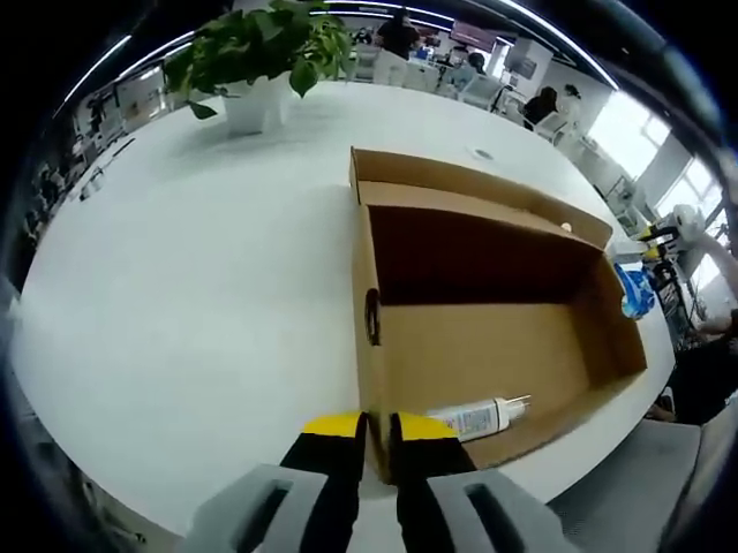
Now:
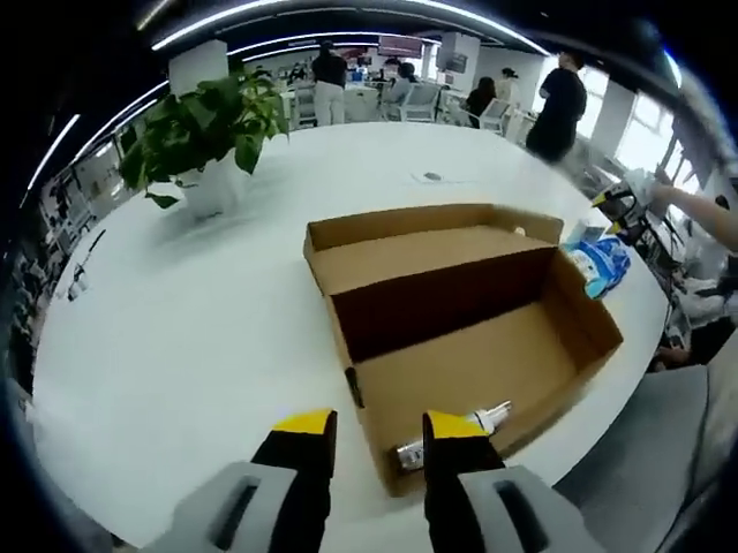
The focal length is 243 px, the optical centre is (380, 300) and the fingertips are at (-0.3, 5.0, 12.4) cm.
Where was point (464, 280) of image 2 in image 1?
[510, 245]
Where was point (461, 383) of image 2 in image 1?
[483, 361]
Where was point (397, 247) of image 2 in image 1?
[443, 195]
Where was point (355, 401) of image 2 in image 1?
[368, 336]
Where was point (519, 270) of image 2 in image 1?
[560, 262]
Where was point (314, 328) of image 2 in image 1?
[335, 267]
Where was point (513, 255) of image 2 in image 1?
[563, 238]
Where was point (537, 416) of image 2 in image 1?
[554, 422]
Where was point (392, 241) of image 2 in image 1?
[438, 192]
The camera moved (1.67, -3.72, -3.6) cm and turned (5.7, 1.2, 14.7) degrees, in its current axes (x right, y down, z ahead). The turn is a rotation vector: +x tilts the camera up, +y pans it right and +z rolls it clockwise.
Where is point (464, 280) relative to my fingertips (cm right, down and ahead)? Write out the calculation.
In image 1: (510, 245)
Lens distortion: too large to triangulate
Estimated depth: about 23.0 cm
Right of the camera: about 8.3 cm
Down from the camera: about -1.9 cm
Offset = (right, down, depth) - fingertips = (8.3, -1.9, 23.0) - (-0.3, 5.0, 12.4) = (8.6, -6.9, 10.6) cm
Is that point where the fingertips would close? no
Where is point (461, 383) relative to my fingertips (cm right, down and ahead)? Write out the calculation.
In image 1: (483, 361)
Lens distortion: too large to triangulate
Estimated depth: about 23.4 cm
Right of the camera: about 8.4 cm
Down from the camera: about 8.7 cm
Offset = (right, down, depth) - fingertips = (8.4, 8.7, 23.4) - (-0.3, 5.0, 12.4) = (8.7, 3.7, 11.0) cm
Is that point where the fingertips would close? no
